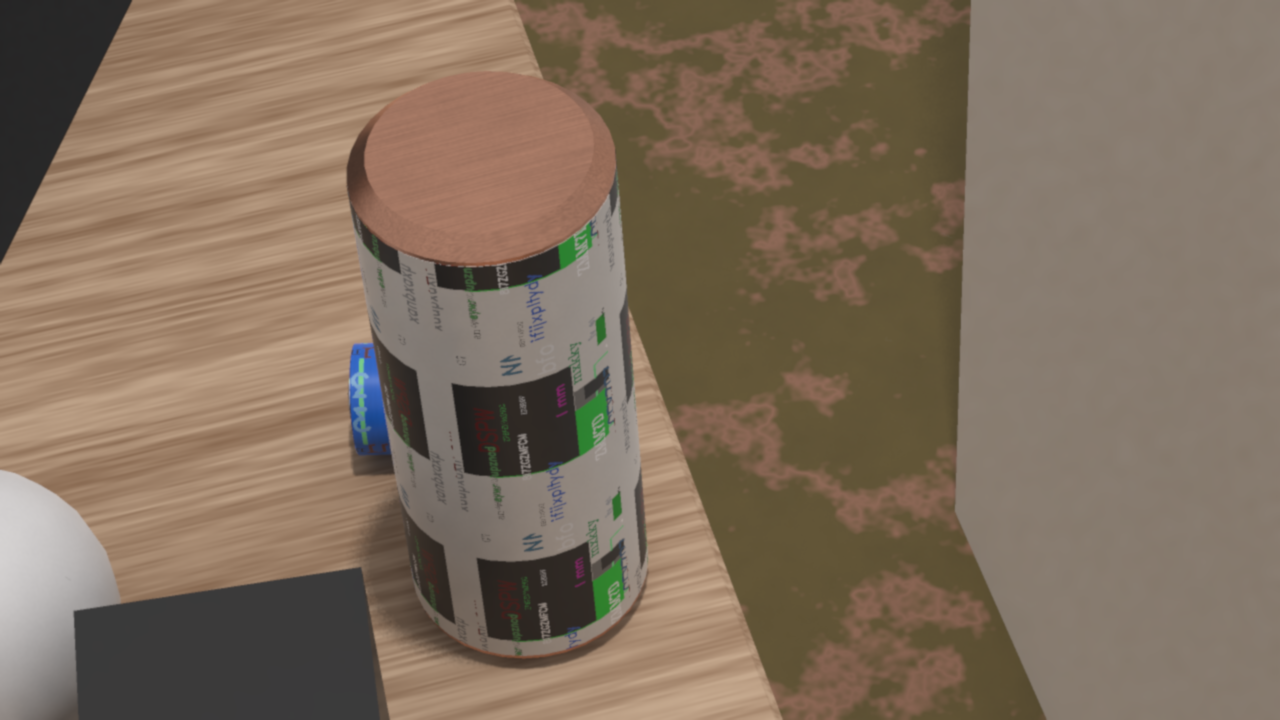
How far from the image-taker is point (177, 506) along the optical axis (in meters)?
0.754

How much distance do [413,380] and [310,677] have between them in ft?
0.207

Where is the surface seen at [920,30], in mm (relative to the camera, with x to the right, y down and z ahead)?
(181, -213, 2109)

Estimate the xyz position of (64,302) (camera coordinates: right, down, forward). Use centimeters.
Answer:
(-14.1, -1.4, 80.0)

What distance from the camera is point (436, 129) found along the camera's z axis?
64.0 cm

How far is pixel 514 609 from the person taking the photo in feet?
2.303

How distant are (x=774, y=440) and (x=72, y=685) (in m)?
1.225

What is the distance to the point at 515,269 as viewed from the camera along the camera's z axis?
62.4 centimetres

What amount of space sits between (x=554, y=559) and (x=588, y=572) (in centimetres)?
1.2

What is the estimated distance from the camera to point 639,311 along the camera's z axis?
1.957m

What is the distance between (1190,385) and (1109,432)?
0.455ft

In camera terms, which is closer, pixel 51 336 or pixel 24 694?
pixel 24 694

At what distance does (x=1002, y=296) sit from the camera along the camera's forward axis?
1.627 metres

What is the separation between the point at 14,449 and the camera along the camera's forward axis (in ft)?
2.522

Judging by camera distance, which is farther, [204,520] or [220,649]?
[204,520]

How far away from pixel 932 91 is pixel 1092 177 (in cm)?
65.0

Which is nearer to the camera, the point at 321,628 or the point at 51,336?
the point at 321,628

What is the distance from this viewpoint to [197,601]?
2.148 feet

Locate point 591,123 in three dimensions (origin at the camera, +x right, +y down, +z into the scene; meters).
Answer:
(-0.010, -0.046, 0.640)

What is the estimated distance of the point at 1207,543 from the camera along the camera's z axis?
4.554ft

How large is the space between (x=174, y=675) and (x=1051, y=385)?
978mm
